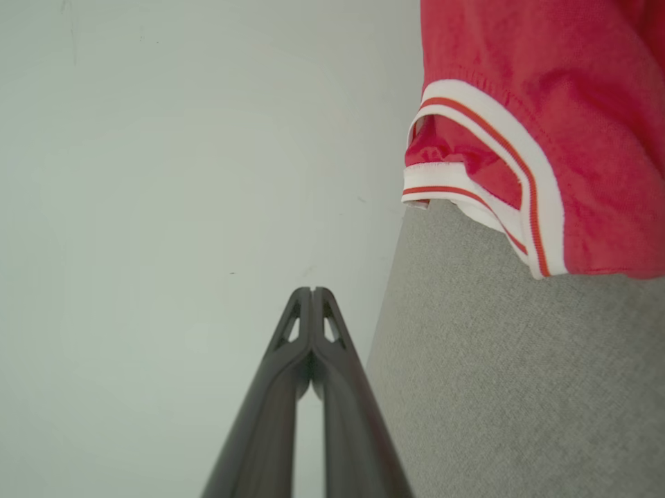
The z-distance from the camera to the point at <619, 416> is 5.7 in.
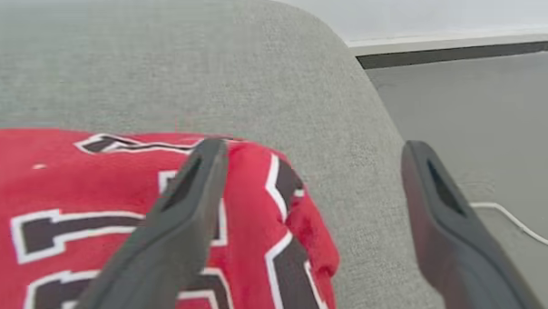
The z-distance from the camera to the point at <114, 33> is 12.7 in.
